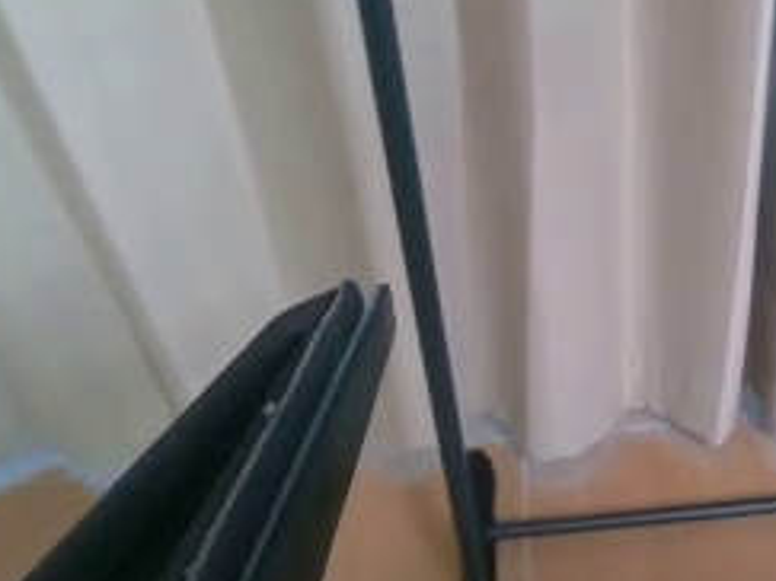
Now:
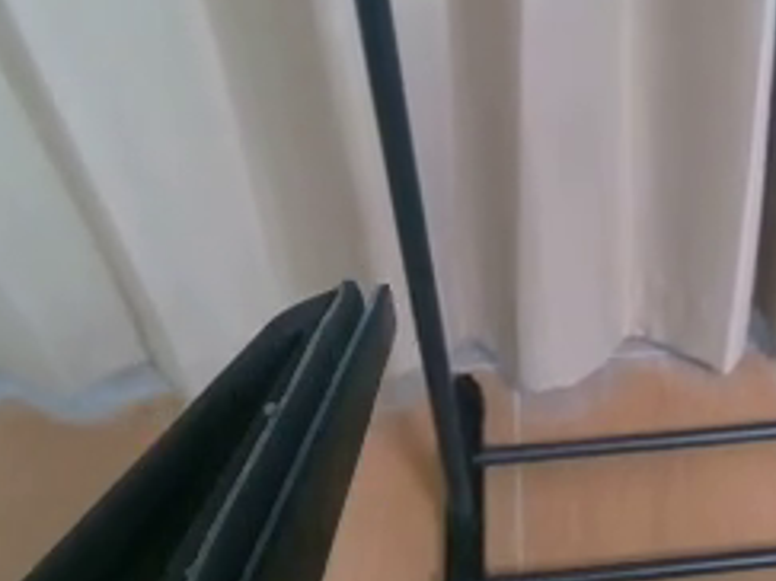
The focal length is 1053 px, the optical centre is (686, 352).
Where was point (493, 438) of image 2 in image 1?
[504, 513]
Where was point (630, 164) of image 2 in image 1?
[632, 265]
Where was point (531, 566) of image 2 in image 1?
out of view
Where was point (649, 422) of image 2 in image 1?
[650, 497]
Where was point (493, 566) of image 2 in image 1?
out of view
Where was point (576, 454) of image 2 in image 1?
[582, 530]
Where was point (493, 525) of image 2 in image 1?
out of view
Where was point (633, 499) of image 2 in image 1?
[636, 574]
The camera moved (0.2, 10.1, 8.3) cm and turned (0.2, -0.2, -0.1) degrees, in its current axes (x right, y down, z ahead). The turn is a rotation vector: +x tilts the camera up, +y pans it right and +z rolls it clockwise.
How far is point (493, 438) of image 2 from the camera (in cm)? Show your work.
Same point in image 1: (504, 513)
Lens distortion: small
Corrected for the turn = (504, 513) rotated by (-0.2, 0.2, 0.1) degrees = (507, 516)
Disparity in y = 516 − 438 = 78 px
Pixels from centre = 516 − 352 = 164 px
Depth = (focal length × move down − pixels from centre × move ahead) / disparity = (1053 × 10.1 − 164 × 8.3) / 78 = (10635.3 − 1361.2) / 78 = 9274.1 / 78 = 118.9 cm
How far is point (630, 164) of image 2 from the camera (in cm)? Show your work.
Same point in image 1: (632, 265)
Lens distortion: small
Corrected for the turn = (632, 265) rotated by (-0.2, 0.2, 0.1) degrees = (636, 269)
Disparity in y = 269 − 164 = 105 px
Pixels from centre = 269 − 352 = -83 px
Depth = (focal length × move down − pixels from centre × move ahead) / disparity = (1053 × 10.1 − (-83) × 8.3) / 105 = (10635.3 − (-688.9)) / 105 = 11324.2 / 105 = 107.8 cm
